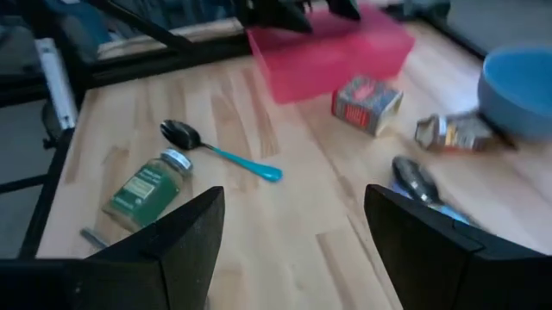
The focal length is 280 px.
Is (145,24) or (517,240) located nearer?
(517,240)

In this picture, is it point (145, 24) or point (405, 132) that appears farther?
point (145, 24)

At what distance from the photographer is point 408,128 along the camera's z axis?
415mm

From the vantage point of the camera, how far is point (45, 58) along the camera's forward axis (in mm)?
460

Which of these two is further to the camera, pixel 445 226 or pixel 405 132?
pixel 405 132

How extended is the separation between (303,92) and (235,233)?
9.97 inches

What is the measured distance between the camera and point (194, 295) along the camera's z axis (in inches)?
3.04

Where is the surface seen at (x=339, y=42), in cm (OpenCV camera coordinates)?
(13.5, -23.0, 58.0)

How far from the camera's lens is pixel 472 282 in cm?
6.1

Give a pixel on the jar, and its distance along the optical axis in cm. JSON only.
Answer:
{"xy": [141, 186], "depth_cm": 32.4}

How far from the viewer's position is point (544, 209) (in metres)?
0.320

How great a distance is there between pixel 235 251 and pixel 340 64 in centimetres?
31.2

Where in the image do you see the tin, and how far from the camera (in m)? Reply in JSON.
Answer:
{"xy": [366, 102], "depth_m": 0.392}

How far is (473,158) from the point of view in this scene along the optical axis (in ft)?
1.227

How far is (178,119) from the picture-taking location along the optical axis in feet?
1.524

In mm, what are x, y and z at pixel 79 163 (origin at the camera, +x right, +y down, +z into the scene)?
(-288, 15, 411)

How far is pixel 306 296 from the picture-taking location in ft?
0.906

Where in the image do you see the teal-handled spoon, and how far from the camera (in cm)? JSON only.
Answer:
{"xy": [219, 154], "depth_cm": 40.6}

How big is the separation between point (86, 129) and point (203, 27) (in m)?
0.369

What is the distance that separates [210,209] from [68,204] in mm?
378
